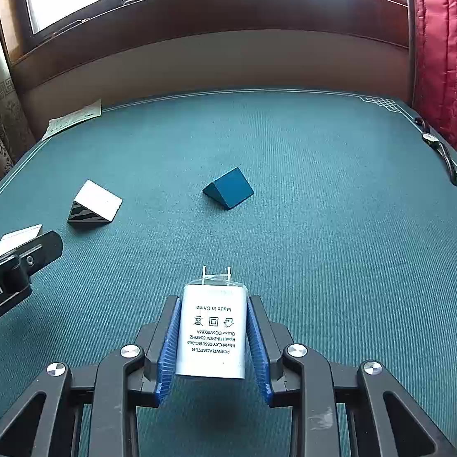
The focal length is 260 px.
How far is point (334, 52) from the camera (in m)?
0.379
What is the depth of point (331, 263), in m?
0.163
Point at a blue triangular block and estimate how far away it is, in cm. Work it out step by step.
Location: (229, 188)
Endpoints: (213, 200), (246, 179)
Apparent span = √((246 - 213)² + (200 - 179)²) = 39 px
Physical span ≈ 3.4 cm
Depth = focal length × physical span / apparent span = 260 × 3.4 / 39 = 22.7 cm
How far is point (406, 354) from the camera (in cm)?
11.0
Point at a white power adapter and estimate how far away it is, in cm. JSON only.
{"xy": [211, 336], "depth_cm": 9.8}
